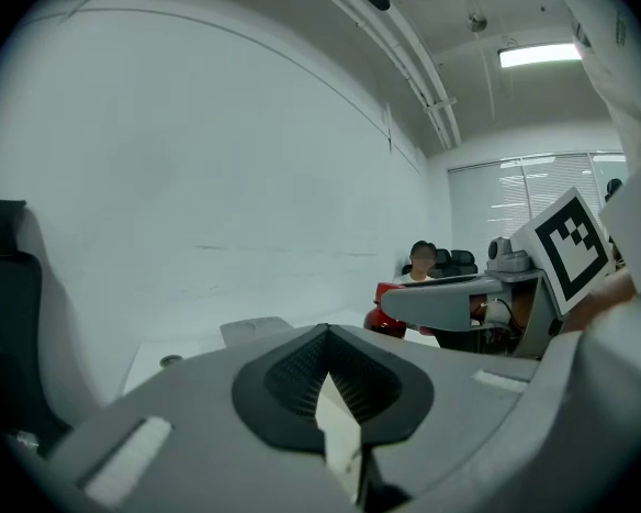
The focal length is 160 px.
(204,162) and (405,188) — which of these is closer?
(204,162)

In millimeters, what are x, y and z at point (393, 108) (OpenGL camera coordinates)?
(834, 1716, -1395)

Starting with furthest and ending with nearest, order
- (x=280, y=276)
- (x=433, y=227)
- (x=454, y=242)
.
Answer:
(x=433, y=227) → (x=454, y=242) → (x=280, y=276)

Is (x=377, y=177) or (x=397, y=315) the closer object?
(x=397, y=315)

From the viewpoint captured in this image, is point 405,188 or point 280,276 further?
point 405,188

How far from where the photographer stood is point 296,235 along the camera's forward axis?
2.291ft

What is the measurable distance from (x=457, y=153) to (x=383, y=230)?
85.22 inches

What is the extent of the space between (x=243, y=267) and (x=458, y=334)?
0.598 meters

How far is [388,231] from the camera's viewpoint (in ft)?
3.982

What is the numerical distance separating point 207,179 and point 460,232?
2723mm

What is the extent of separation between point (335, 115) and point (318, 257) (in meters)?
0.863

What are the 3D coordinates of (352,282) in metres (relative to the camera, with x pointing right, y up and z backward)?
(0.190, -0.157, -0.959)

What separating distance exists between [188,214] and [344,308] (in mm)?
846

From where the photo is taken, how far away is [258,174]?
57.0 centimetres

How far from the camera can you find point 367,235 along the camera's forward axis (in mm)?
1031

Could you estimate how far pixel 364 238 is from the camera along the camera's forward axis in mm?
1017

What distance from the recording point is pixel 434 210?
6.881 feet

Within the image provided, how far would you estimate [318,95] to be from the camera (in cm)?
71.4

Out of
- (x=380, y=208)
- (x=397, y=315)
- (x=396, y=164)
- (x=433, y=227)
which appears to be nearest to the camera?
(x=397, y=315)

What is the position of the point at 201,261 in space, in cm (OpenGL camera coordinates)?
(-38.1, -2.2, -47.0)

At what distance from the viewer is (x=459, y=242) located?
6.155ft

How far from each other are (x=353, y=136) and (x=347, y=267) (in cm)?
85.3

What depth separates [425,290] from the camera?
117mm
